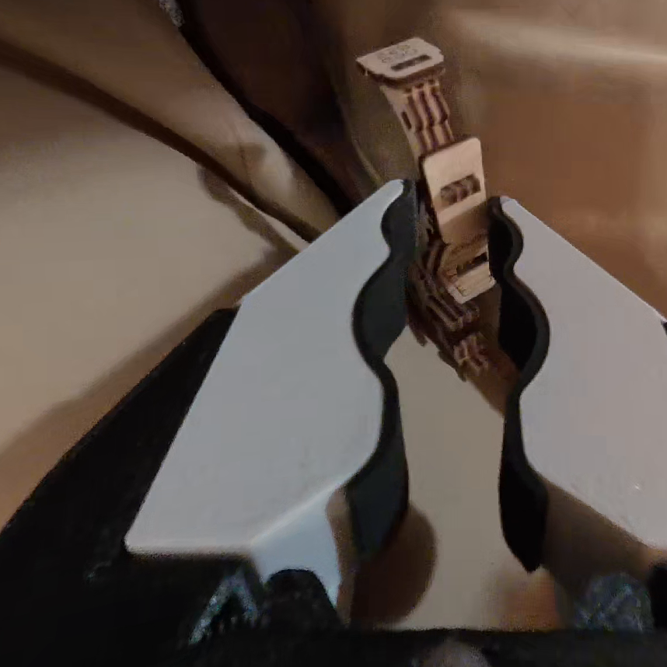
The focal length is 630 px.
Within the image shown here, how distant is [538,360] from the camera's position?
0.087 metres

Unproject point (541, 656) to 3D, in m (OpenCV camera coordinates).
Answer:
(0.018, 0.026, 0.053)

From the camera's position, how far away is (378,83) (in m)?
0.130

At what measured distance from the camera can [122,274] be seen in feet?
0.454

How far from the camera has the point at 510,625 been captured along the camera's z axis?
0.175 m

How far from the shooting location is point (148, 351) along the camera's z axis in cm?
13.9

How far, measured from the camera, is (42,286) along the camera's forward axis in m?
0.131

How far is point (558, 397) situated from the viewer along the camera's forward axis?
78 millimetres

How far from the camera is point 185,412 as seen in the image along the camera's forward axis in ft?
0.282

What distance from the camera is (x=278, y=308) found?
0.100 metres
